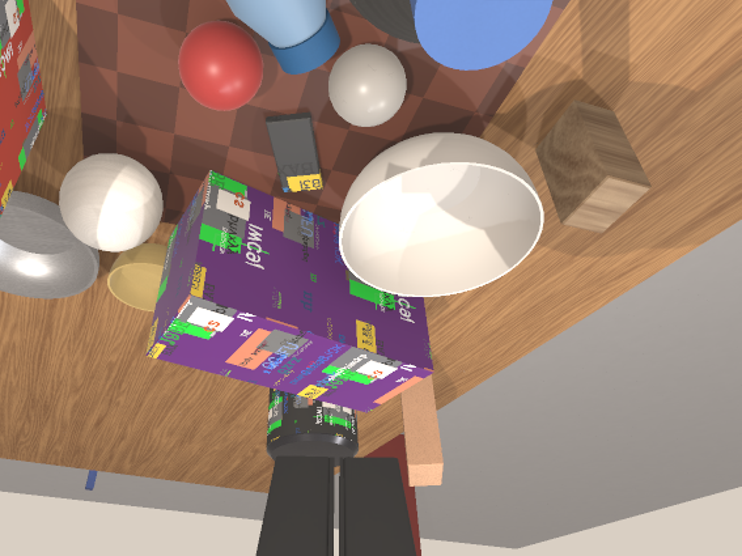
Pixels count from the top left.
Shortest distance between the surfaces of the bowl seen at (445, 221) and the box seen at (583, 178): 0.8 cm
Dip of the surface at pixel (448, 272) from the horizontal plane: 79°
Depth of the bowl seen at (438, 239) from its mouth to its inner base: 4.9 cm
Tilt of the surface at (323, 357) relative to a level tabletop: 0°
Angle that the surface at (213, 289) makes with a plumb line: 0°
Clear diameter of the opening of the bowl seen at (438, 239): 11.0 cm
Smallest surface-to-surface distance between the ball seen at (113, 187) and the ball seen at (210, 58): 6.3 cm
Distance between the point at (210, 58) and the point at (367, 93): 7.2 cm
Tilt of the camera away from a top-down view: 53°
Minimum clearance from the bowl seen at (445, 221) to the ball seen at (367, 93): 1.6 cm
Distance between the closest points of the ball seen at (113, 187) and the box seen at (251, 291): 1.7 cm
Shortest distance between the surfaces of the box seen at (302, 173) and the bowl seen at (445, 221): 2.4 cm
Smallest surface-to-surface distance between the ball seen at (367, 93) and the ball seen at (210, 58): 3.2 cm
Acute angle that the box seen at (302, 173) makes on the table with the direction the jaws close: 84°
